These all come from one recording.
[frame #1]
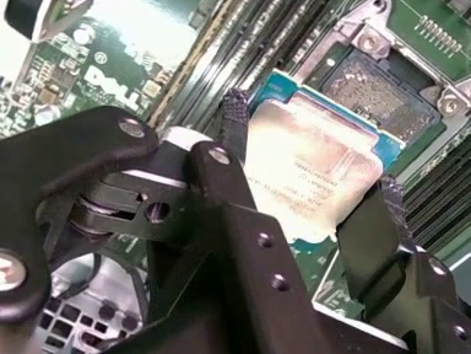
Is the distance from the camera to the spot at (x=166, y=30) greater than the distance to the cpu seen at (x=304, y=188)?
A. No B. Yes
B. Yes
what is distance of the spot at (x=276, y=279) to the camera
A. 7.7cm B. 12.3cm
A. 7.7cm
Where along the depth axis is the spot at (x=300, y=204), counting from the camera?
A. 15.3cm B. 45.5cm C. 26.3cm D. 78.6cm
A. 15.3cm
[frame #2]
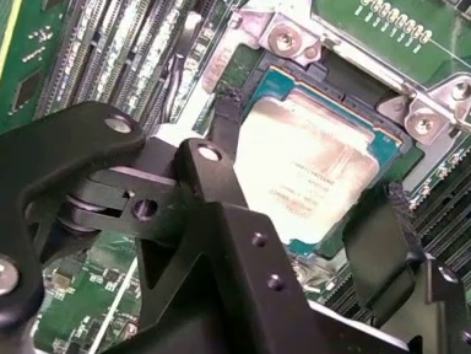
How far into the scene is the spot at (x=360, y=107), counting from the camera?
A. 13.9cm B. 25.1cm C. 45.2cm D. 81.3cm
A. 13.9cm
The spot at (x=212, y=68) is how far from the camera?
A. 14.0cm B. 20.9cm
A. 14.0cm
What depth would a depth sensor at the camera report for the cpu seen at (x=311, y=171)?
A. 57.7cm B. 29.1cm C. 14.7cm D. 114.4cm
C. 14.7cm
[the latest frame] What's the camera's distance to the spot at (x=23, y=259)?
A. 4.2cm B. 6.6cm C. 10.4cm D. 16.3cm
B. 6.6cm
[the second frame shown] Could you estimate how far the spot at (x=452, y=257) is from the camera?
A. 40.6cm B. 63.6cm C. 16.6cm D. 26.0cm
C. 16.6cm
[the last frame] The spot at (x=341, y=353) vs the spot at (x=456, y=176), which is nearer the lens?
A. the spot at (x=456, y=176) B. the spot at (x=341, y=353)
B. the spot at (x=341, y=353)
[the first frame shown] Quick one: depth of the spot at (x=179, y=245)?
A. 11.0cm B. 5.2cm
A. 11.0cm
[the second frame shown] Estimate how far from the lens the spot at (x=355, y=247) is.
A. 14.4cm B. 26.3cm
A. 14.4cm
